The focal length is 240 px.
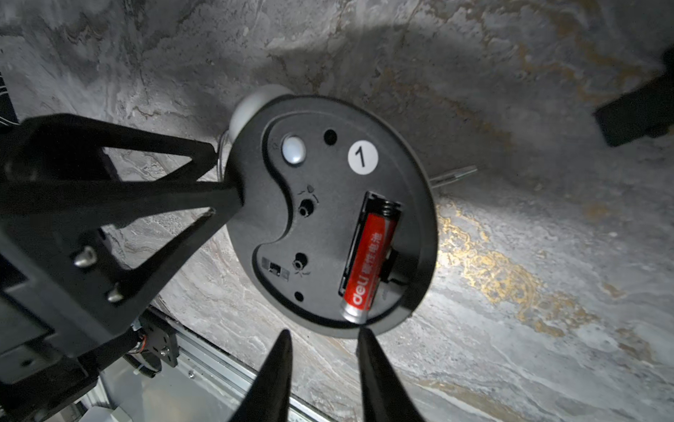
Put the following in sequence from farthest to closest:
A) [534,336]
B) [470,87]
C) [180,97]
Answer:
[180,97] → [534,336] → [470,87]

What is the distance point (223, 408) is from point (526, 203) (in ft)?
1.427

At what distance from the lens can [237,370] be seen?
30.1cm

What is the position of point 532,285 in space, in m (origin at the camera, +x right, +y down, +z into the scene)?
(0.107, 0.038, 0.136)

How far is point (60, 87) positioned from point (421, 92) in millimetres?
432

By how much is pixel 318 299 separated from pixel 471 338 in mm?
107

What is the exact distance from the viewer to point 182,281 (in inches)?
11.63

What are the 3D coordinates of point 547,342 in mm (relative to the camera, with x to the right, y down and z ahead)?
(119, 70, 142)

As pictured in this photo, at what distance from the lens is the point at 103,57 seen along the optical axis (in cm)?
23.2

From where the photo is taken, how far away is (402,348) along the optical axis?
18.5cm

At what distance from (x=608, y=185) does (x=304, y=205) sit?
0.137m

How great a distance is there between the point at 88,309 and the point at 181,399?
0.445m

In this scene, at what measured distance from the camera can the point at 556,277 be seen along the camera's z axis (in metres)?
0.130

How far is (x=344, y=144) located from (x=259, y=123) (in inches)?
1.71

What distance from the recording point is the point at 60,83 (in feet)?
0.922

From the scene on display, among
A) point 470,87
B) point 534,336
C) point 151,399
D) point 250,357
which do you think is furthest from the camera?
point 151,399

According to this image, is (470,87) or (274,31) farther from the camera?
(274,31)

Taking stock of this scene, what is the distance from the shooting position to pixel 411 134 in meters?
0.138

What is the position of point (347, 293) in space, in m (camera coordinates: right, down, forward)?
(0.004, 0.036, 0.113)

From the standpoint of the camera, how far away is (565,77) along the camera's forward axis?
10.7cm

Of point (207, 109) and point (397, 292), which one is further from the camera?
point (207, 109)

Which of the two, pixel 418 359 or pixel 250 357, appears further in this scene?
pixel 250 357

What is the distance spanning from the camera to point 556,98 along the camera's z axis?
0.110 m
